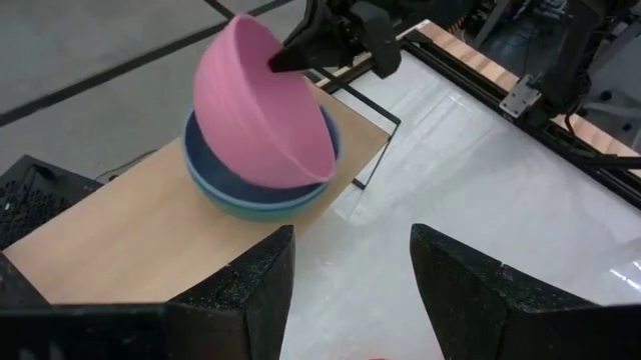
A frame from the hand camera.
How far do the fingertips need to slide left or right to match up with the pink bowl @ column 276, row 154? Approximately 4.7 centimeters to the left.
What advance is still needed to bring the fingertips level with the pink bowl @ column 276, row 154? That'd be 14.8 centimeters.
